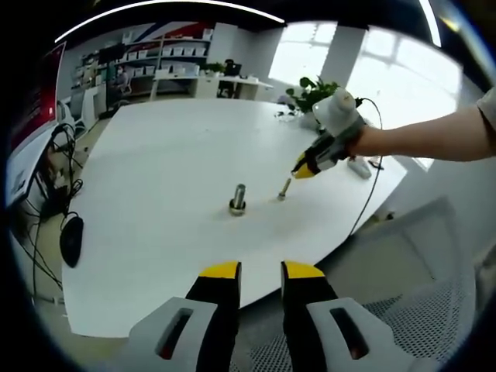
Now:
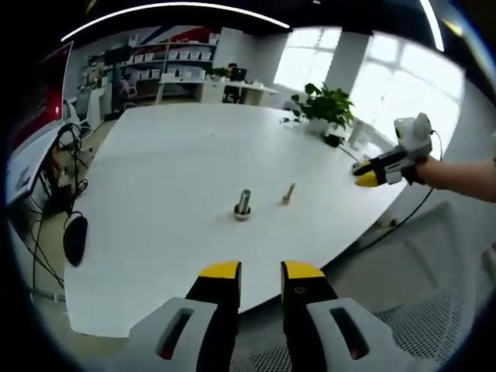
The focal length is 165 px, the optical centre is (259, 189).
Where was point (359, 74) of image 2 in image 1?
[355, 68]
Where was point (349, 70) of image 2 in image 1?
[345, 64]
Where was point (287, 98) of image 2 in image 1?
[282, 92]
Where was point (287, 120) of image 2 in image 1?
[281, 114]
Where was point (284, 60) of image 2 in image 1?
[279, 55]
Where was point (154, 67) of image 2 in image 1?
[148, 64]
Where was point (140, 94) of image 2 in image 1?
[134, 92]
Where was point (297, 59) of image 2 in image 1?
[292, 53]
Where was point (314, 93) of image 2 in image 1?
[309, 86]
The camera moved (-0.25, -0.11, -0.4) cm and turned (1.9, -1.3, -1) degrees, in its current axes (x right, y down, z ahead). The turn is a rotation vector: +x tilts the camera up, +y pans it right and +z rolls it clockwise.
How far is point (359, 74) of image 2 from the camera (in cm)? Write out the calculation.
Same point in image 1: (355, 68)
Lens distortion: too large to triangulate
Estimated depth ≈ 216.2 cm
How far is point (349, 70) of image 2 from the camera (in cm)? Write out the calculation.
Same point in image 1: (345, 64)
Lens distortion: too large to triangulate
Estimated depth ≈ 230.1 cm
